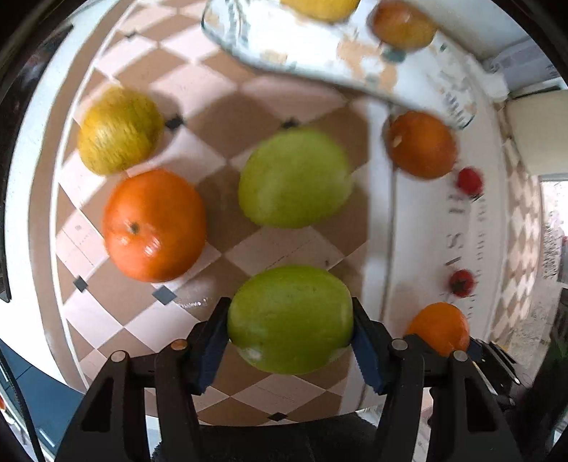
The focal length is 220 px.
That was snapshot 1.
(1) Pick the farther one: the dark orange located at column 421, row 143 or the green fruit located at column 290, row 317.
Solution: the dark orange
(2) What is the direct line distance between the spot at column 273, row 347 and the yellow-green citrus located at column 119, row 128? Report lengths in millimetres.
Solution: approx. 134mm
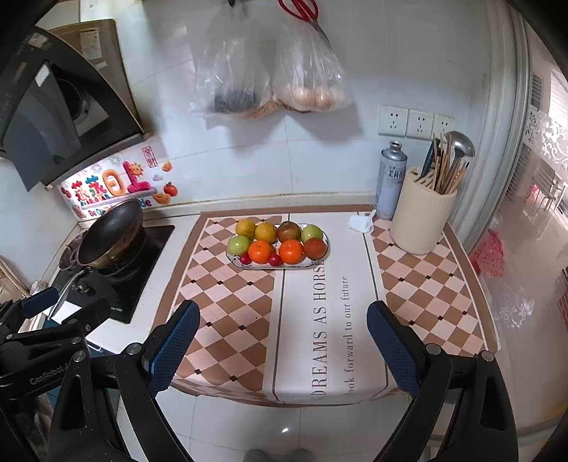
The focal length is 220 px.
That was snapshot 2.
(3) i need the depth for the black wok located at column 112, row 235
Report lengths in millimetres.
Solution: approx. 652mm
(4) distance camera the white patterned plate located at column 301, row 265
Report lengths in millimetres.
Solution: approx. 557mm
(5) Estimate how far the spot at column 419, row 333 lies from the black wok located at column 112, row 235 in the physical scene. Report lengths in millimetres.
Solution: approx. 1013mm
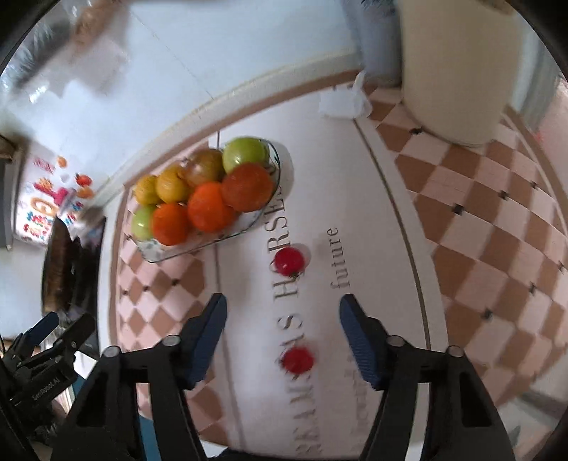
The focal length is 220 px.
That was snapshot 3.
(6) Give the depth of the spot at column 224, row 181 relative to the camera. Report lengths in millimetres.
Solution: approx. 225mm
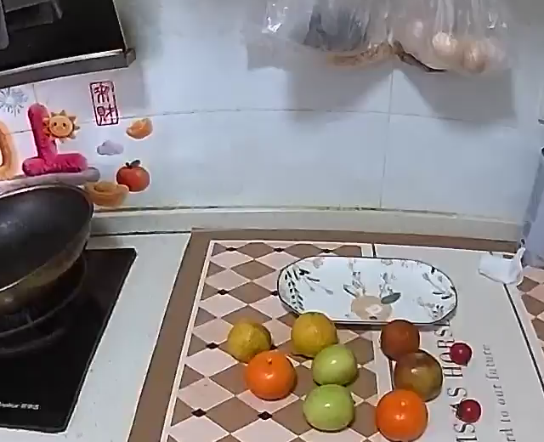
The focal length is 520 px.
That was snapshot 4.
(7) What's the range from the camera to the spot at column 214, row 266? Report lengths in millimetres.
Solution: approx. 886mm
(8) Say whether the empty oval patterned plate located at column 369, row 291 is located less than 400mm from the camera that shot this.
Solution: nope
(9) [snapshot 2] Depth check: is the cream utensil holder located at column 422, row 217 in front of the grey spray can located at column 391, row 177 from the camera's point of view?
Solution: yep
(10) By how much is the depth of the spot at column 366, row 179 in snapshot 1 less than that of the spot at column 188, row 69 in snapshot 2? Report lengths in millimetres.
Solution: 268mm
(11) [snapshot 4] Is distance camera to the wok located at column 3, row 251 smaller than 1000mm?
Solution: yep
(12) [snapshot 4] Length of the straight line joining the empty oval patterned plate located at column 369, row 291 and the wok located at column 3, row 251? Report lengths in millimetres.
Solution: approx. 619mm
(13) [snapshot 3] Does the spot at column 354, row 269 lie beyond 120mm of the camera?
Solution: yep
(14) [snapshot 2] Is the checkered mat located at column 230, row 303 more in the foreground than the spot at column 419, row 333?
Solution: nope
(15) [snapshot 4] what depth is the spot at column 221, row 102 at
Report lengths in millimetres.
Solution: approx. 862mm
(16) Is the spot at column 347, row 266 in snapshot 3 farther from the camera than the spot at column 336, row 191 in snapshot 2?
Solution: nope
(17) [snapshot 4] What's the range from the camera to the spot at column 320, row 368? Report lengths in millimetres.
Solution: approx. 641mm
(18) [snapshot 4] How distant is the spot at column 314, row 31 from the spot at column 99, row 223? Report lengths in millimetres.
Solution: approx. 562mm
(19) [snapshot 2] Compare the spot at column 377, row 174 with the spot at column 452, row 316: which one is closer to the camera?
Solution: the spot at column 452, row 316
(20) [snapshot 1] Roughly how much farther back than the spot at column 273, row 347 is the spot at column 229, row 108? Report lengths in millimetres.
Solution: approx. 52mm
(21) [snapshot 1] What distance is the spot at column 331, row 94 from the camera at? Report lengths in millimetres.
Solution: approx. 146mm
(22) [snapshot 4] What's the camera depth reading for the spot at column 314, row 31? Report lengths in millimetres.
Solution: approx. 672mm
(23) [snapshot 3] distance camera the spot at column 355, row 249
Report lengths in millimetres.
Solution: approx. 221mm
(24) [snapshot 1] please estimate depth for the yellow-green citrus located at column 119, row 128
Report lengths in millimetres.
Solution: approx. 85mm
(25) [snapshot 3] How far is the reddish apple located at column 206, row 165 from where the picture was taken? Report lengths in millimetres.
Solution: approx. 261mm
